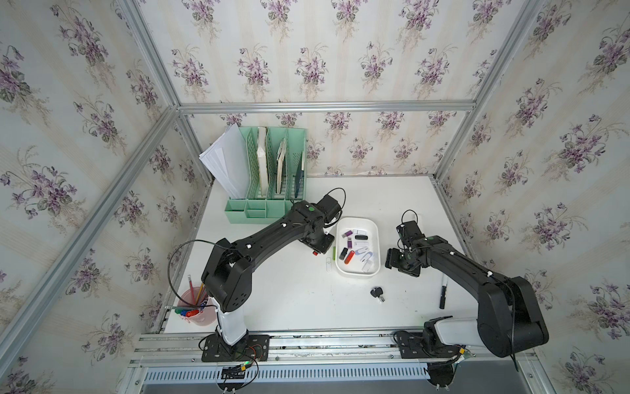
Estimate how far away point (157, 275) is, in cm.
86.7
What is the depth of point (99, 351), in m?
0.630
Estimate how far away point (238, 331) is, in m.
0.619
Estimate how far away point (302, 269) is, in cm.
91.7
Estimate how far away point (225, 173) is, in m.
0.978
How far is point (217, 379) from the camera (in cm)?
70.1
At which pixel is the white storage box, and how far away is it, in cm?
(357, 249), 96.3 cm
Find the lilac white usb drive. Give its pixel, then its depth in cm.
(364, 259), 93.1 cm
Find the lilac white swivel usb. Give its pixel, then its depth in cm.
(358, 251), 95.6 cm
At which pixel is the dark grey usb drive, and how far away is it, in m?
(344, 251), 0.955 m
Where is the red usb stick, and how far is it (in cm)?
(347, 259), 93.6 cm
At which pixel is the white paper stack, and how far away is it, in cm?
(226, 158), 96.6 cm
